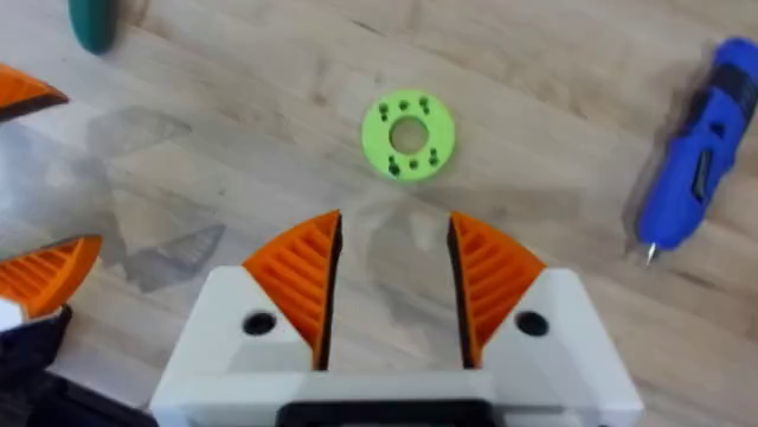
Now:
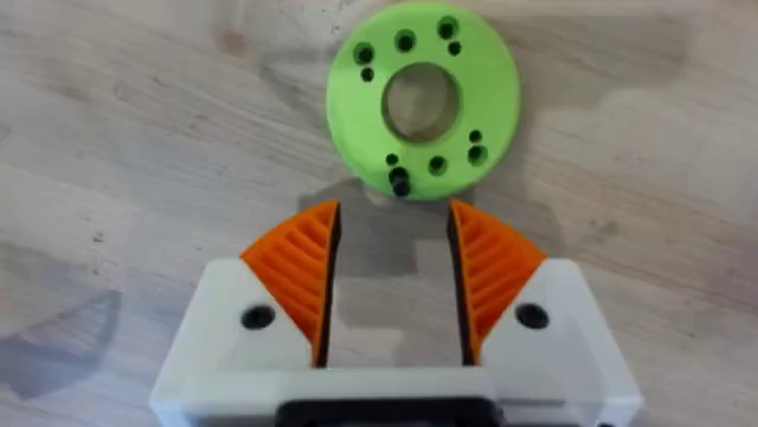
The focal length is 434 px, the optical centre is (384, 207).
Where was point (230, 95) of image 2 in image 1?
[312, 124]
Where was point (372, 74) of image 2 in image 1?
[386, 118]
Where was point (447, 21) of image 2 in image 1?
[423, 98]
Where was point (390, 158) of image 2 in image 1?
[390, 158]
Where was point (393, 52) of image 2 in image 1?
[397, 109]
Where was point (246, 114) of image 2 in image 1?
[319, 134]
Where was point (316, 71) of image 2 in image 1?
[360, 117]
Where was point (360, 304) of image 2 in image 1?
[365, 245]
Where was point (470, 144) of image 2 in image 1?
[430, 155]
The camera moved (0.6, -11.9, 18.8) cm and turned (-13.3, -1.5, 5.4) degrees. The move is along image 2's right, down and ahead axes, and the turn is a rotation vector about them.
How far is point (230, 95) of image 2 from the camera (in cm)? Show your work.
Match in image 1: (312, 124)
Lens distortion: small
Without the rotation = (312, 124) rotated by (13.3, 1.5, -5.4) degrees = (306, 21)
Parallax in x = 306 − 230 = 76 px
Pixels from centre = 306 − 384 = -78 px
Depth = (focal length × move right − pixels from centre × move ahead) ÷ parallax = (434 × 0.6 − (-78) × 18.8) ÷ 76 = (260.4 − (-1466.4)) ÷ 76 = 1726.8 ÷ 76 = 22.7 cm
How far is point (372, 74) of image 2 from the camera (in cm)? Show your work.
Match in image 1: (386, 118)
Lens distortion: small
Without the rotation = (386, 118) rotated by (13.3, 1.5, -5.4) degrees = (384, 5)
Parallax in y = 5 − 74 = -69 px
Pixels from centre = 5 − 207 = -202 px
Depth = (focal length × move down − pixels from centre × move ahead) ÷ parallax = (434 × (-11.9) − (-202) × 18.8) ÷ (-69) = (-5164.6 − (-3797.6)) ÷ (-69) = -1367 ÷ (-69) = 19.8 cm
